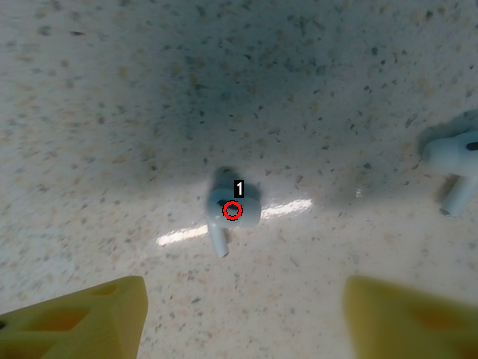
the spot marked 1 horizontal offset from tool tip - 4 mm left
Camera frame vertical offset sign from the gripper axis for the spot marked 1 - up
